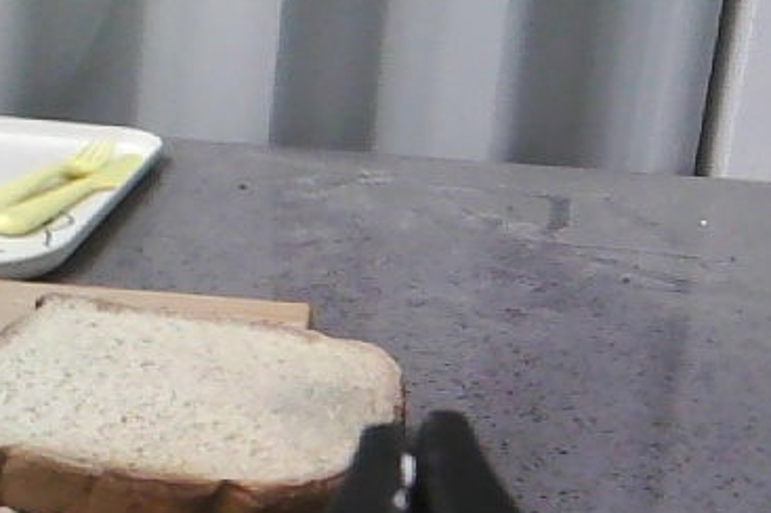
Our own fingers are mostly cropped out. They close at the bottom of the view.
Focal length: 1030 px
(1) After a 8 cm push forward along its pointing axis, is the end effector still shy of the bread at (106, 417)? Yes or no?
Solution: Yes.
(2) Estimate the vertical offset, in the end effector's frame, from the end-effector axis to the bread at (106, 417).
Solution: Down: 8.8 cm.
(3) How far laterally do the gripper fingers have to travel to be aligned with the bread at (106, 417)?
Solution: Left: 9.0 cm.
